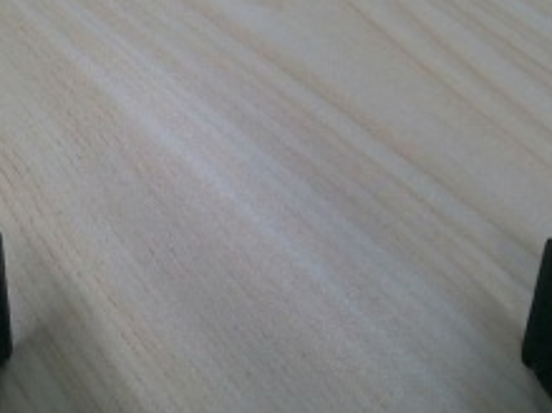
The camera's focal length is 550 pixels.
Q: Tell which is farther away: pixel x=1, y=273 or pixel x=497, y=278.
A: pixel x=497, y=278
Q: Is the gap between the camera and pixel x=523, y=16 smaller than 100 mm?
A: No
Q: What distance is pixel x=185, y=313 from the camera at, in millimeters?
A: 100
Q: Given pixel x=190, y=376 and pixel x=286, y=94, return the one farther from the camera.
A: pixel x=286, y=94
